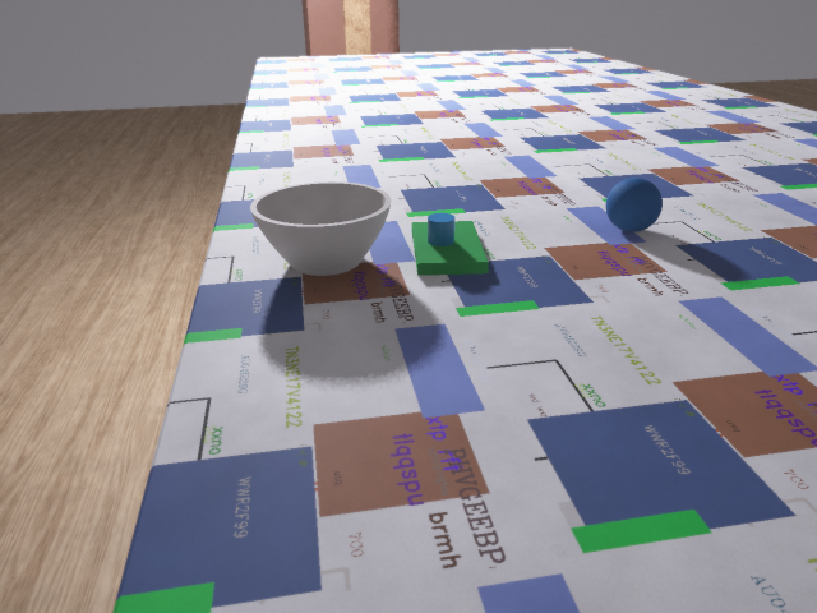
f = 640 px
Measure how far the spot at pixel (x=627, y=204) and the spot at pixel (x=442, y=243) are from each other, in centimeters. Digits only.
13.9

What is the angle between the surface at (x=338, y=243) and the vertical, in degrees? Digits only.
25

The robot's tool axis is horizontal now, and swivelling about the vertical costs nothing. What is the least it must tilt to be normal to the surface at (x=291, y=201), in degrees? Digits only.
21

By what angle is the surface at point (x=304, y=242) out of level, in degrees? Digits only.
67

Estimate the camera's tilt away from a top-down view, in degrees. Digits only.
62

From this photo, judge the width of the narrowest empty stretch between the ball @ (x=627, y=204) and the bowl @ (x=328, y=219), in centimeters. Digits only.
16.6

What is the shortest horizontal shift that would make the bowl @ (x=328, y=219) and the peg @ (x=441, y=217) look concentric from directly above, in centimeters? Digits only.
8.1

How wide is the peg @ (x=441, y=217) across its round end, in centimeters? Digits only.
1.9

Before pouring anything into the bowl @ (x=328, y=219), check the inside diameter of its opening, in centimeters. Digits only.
8.4

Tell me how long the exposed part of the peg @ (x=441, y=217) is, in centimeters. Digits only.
1.7

